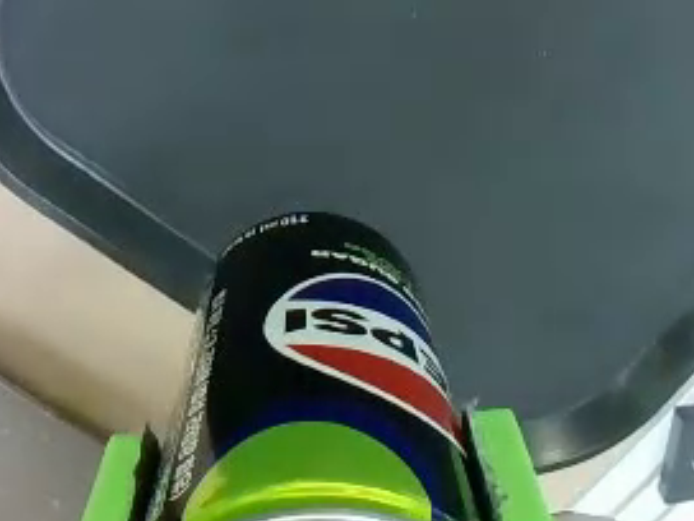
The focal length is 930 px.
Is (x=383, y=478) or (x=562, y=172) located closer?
(x=383, y=478)

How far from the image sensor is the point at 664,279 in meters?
0.30

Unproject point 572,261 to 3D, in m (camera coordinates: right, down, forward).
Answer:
(0.073, 0.001, 0.292)

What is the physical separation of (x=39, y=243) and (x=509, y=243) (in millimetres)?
147

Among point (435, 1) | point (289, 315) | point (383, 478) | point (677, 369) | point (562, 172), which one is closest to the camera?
point (383, 478)

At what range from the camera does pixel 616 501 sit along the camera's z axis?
0.53 metres

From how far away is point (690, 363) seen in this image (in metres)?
0.31

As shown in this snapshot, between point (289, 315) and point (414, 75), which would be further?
point (414, 75)

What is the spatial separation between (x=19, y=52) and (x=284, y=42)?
77 millimetres

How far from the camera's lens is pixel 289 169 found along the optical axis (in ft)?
0.89

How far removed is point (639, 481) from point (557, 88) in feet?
1.09

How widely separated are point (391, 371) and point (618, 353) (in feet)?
0.63

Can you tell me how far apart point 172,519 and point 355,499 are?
25 millimetres

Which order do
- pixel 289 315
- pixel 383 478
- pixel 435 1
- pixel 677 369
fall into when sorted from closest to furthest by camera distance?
pixel 383 478, pixel 289 315, pixel 435 1, pixel 677 369

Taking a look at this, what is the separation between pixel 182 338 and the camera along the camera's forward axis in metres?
0.29

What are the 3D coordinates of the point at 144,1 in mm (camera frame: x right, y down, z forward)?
(-56, -72, 247)

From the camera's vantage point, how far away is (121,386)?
0.986 feet

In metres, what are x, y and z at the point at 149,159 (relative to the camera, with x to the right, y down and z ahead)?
(-0.058, -0.030, 0.268)

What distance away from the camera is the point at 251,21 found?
9.95 inches

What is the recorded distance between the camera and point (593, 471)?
0.32 meters

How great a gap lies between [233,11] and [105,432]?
150 mm

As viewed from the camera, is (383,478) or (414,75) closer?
(383,478)

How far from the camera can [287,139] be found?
26.8cm
